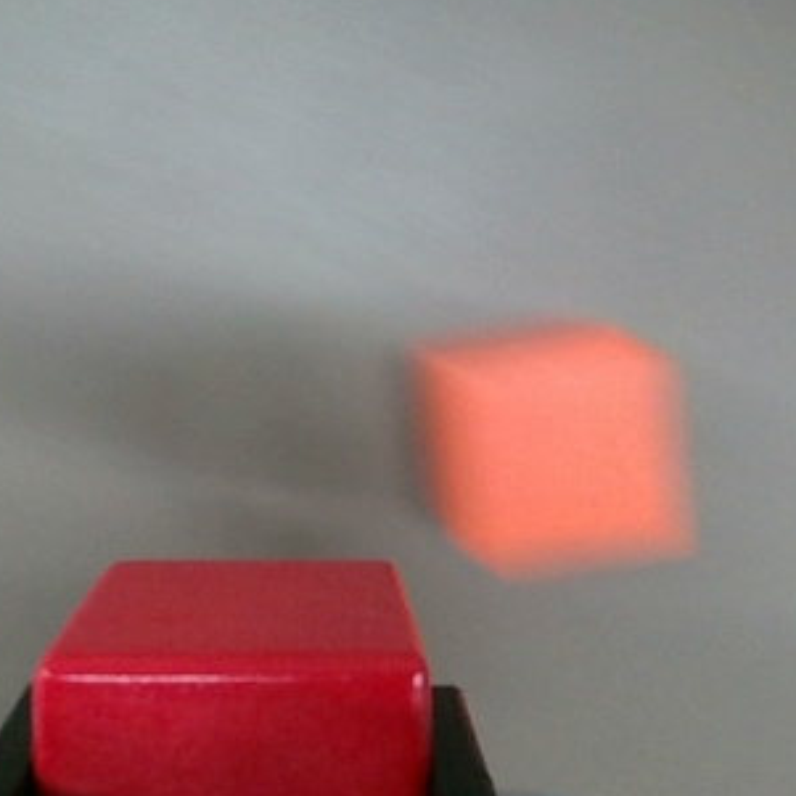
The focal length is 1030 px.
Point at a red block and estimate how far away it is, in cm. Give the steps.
Pixel: (231, 710)
Endpoints: (38, 766), (427, 766)
Size in the image = 427 - 38 = 389 px
Real size ~ 4.8 cm
Distance from the camera = focal length * real size / size in the image = 1030 * 4.8 / 389 = 12.7 cm
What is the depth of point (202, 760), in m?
0.124
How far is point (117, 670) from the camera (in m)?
0.124
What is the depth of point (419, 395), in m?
0.284
